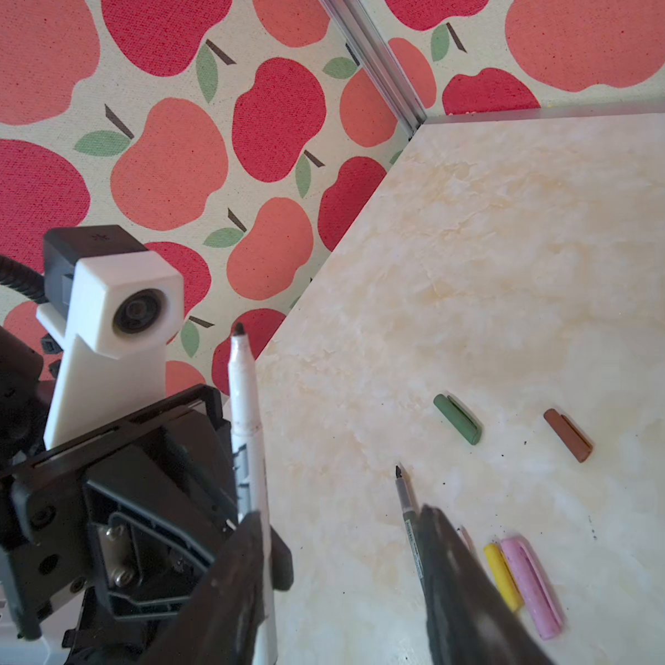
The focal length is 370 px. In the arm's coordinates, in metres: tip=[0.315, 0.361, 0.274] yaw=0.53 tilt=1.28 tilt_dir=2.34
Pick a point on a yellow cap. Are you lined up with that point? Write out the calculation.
Yellow cap: at (499, 559)
Where the gripper would land, going straight down: (583, 613)
Gap right in the picture ≈ -0.043 m
Gap up in the picture ≈ 0.033 m
Picture right, in the arm's axes = (cos(yaw), sin(yaw)) = (cos(0.53), sin(0.53)) = (0.863, 0.506)
Picture up, in the arm's axes = (-sin(yaw), cos(yaw)) = (-0.506, 0.863)
Move = gap right · picture right + gap up · picture up = -0.043 · (0.863, 0.506) + 0.033 · (-0.506, 0.863) = (-0.054, 0.007) m
Target = tip + move = (0.315, 0.361) + (-0.054, 0.007) = (0.261, 0.368) m
Distance to move = √((-0.054)² + 0.007²) = 0.054 m
Lined up (within 0.02 m)? 0.054 ≥ 0.02, so no
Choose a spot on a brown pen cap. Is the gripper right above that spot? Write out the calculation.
Brown pen cap: at (577, 444)
Where the gripper would land, going straight down: (583, 613)
Gap right in the picture ≈ 0.036 m
Gap up in the picture ≈ 0.096 m
Picture right, in the arm's axes = (cos(yaw), sin(yaw)) = (cos(0.53), sin(0.53)) = (0.863, 0.506)
Picture up, in the arm's axes = (-sin(yaw), cos(yaw)) = (-0.506, 0.863)
Move = gap right · picture right + gap up · picture up = 0.036 · (0.863, 0.506) + 0.096 · (-0.506, 0.863) = (-0.018, 0.101) m
Target = tip + move = (0.315, 0.361) + (-0.018, 0.101) = (0.297, 0.462) m
Distance to move = √((-0.018)² + 0.101²) = 0.103 m
Lined up (within 0.02 m)? 0.103 ≥ 0.02, so no
